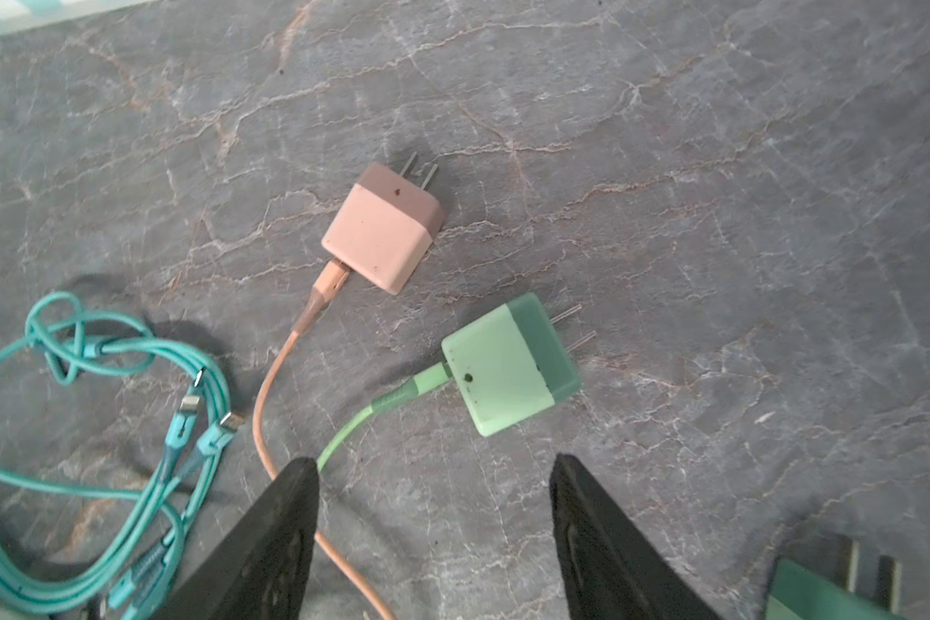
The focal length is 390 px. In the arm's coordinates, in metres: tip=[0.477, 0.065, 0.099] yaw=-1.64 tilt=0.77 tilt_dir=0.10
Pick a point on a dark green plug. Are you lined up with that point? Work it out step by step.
Dark green plug: pixel (815, 601)
Where the gripper would land if lowered vertically: (462, 439)
Gap right in the picture ≈ 0.119 m
Gap up in the picture ≈ -0.044 m
Picture right, in the arm's axes = (cos(yaw), sin(yaw)) = (cos(-1.64), sin(-1.64)) = (-0.069, -0.998)
Picture up, in the arm's axes = (-sin(yaw), cos(yaw)) = (0.998, -0.069)
Move = gap right * picture right + gap up * picture up = 0.119 * (-0.069, -0.998) + (-0.044) * (0.998, -0.069) = (-0.052, -0.116) m
Target = tip + move = (0.477, 0.065) + (-0.052, -0.116) = (0.425, -0.051) m
Length of the move = sqrt((-0.052)^2 + (-0.116)^2) = 0.127 m
Lined up (within 0.02 m)? 0.127 >= 0.02, so no
